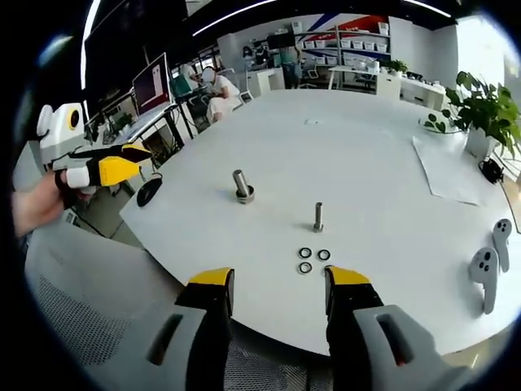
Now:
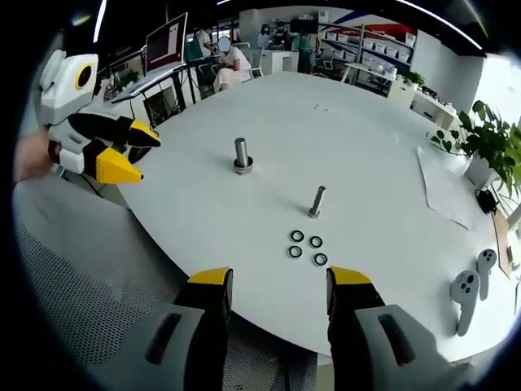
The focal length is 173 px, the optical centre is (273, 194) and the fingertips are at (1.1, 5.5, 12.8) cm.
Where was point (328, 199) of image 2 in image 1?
[330, 213]
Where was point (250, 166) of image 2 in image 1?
[252, 194]
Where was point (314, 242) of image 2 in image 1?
[322, 255]
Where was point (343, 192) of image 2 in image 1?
[344, 202]
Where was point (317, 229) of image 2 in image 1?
[323, 242]
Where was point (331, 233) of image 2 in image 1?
[337, 244]
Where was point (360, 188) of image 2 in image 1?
[360, 195]
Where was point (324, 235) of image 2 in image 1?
[331, 248]
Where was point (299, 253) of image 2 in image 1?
[309, 268]
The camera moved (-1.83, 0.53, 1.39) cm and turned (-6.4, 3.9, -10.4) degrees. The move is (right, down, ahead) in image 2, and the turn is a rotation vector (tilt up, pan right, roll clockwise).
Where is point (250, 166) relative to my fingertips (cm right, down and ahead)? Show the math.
Same point in image 1: (252, 194)
Lens distortion: small
Corrected for the turn = (252, 194) rotated by (6.4, -3.9, 10.4) degrees = (242, 170)
Disparity in x = 242 - 250 = -8 px, too small to triangulate
Depth by eye ≈ 30.9 cm
Right of the camera = (x - centre x) × depth / focal length = (250 - 273) × 30.9 / 173 = -4.1 cm
Down from the camera = (y - centre y) × depth / focal length = (166 - 194) × 30.9 / 173 = -5.0 cm
Offset = (right, down, depth) - fingertips = (-4.1, -5.0, 30.9) - (1.1, 5.5, 12.8) = (-5.2, -10.5, 18.1) cm
If I closed now, would that point be between the fingertips? no
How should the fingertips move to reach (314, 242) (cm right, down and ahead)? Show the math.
Same point in image 1: (322, 255)
Lens distortion: small
Corrected for the turn = (322, 255) rotated by (6.4, -3.9, 10.4) degrees = (299, 240)
Disparity in x = 299 - 314 = -15 px
Pixels from centre = 299 - 273 = 26 px
Depth = (focal length × move right - pixels from centre × move ahead) / disparity = (173 × (-1.83) - 26 × 1.39) / (-15) = (-316.59 - 36.14) / (-15) = -352.73 / (-15) = 23.5 cm
Right of the camera ≈ 5.9 cm
Down from the camera ≈ 6.9 cm
Offset = (right, down, depth) - fingertips = (5.9, 6.9, 23.5) - (1.1, 5.5, 12.8) = (4.8, 1.4, 10.7) cm
If I closed now, would that point be between the fingertips? no
